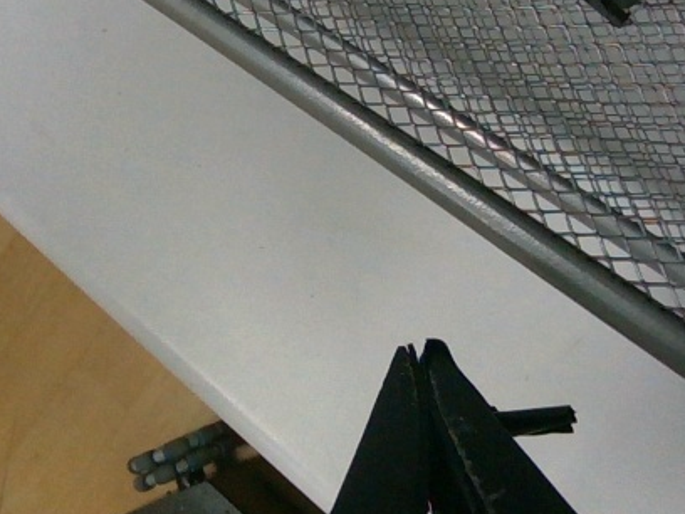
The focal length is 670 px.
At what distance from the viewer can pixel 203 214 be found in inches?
8.72

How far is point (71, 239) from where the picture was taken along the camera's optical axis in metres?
0.237

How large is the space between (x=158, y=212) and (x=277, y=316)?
57mm

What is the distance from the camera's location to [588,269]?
135mm

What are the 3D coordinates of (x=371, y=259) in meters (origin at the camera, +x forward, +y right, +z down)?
(0.198, 0.009, 0.001)

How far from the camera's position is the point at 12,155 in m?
0.247

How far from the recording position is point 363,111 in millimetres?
162

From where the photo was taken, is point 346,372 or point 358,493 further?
point 346,372

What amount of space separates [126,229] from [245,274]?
0.049 metres

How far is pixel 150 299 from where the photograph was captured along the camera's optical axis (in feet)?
0.743

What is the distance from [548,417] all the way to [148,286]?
0.155 m

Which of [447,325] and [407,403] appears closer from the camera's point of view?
[407,403]

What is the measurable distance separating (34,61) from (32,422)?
0.921 meters

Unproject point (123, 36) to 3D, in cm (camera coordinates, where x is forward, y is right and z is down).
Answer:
(23.4, -7.9, -7.9)

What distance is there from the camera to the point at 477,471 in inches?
2.91

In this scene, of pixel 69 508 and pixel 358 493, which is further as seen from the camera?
pixel 69 508

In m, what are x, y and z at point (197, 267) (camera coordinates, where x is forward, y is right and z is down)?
(0.222, -0.048, 0.003)

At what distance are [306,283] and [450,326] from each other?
46 mm

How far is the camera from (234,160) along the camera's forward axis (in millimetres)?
218

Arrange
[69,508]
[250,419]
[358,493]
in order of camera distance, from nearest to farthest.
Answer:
1. [358,493]
2. [250,419]
3. [69,508]

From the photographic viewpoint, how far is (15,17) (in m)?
0.250

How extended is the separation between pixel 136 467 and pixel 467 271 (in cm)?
84.7

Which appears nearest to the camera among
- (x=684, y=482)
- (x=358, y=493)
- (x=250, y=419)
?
(x=358, y=493)
